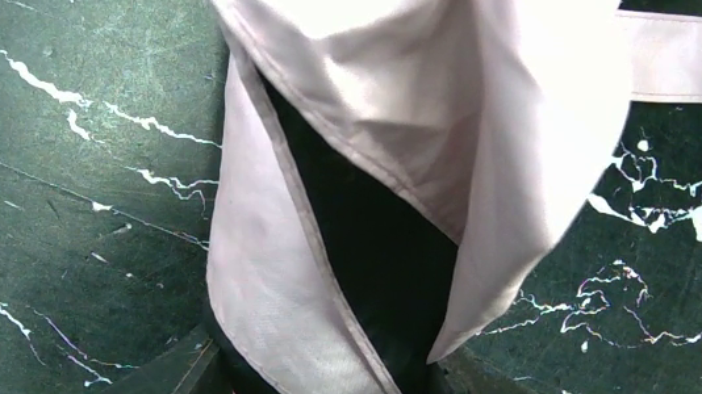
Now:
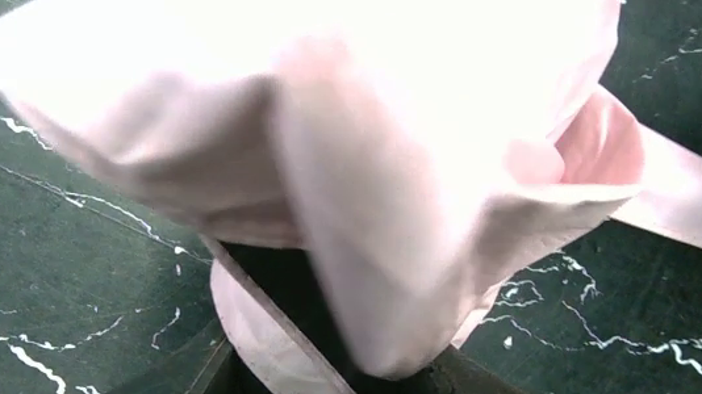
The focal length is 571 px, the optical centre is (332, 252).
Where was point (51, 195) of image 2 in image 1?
[188, 244]
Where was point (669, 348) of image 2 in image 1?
[701, 338]
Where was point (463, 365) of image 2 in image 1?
on the gripper
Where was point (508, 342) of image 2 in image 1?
[584, 346]
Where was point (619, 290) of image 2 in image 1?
[665, 292]
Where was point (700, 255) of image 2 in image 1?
out of view
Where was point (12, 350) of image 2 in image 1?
out of view
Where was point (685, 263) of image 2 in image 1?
out of view
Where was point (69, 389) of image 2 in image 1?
out of view
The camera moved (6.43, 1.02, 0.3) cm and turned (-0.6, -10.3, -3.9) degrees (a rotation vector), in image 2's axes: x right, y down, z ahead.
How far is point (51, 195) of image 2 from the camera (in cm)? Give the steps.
Same point in image 1: (188, 244)
Lens distortion: small
Corrected for the turn = (188, 244) rotated by (0.6, 10.3, 3.9) degrees = (294, 232)
Disparity in x = 294 − 51 = 243 px
Pixels from centre = 294 − 332 = -38 px
Depth = (focal length × move right − pixels from centre × move ahead) / disparity = (571 × 6.43 − (-38) × 0.3) / 243 = (3671.53 − (-11.4)) / 243 = 3682.93 / 243 = 15.2 cm
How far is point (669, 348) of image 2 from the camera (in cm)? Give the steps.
Same point in image 1: (701, 338)
Lens distortion: small
Corrected for the turn = (701, 338) rotated by (0.6, 10.3, 3.9) degrees = (859, 377)
Disparity in x = 859 − 669 = 190 px
Pixels from centre = 859 − 332 = 527 px
Depth = (focal length × move right − pixels from centre × move ahead) / disparity = (571 × 6.43 − 527 × 0.3) / 190 = (3671.53 − 158.1) / 190 = 3513.43 / 190 = 18.5 cm
